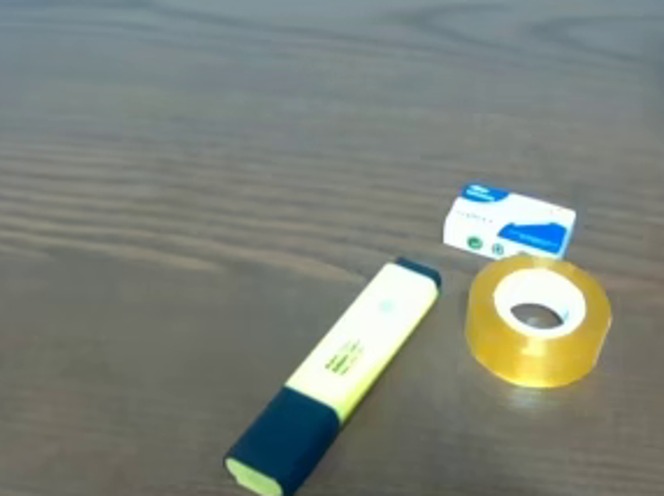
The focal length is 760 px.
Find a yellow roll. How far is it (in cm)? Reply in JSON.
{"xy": [542, 358], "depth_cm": 28.1}
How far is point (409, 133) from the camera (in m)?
0.403
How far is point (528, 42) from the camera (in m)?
0.482
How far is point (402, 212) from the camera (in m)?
0.356
